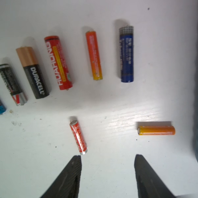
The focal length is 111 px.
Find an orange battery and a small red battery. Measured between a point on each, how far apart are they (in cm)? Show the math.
Orange battery: at (155, 130), depth ≈ 13.3 cm
Small red battery: at (78, 137), depth ≈ 13.5 cm
Difference across the image ≈ 9.3 cm
Depth difference = 13.5 − 13.3 = 0.2 cm
Distance = √(difference across the image² + depth difference²) = √(9.3² + 0.2²) = 9.3 cm
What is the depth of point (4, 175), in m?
0.16
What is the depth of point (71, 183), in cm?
7.3
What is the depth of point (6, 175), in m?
0.16
